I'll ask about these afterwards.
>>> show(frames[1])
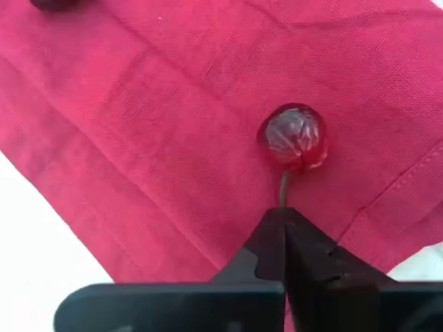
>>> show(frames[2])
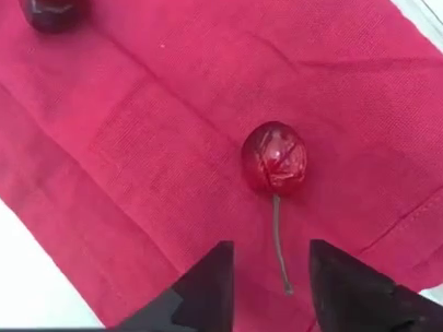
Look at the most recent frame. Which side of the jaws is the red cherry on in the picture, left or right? left
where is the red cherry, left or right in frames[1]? right
